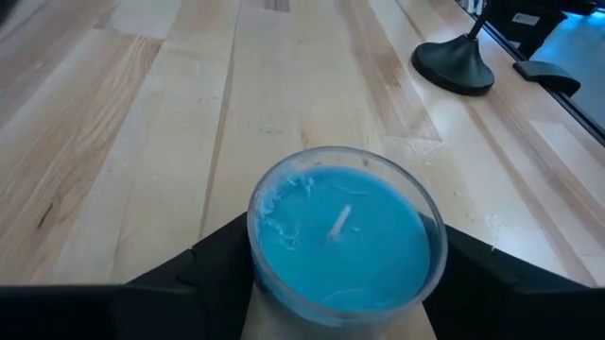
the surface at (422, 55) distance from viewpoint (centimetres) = 25.8
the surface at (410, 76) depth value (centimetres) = 24.8
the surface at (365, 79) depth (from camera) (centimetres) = 22.9
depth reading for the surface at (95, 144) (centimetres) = 14.1
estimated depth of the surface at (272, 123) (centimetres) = 17.6
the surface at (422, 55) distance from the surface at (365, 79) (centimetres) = 6.8
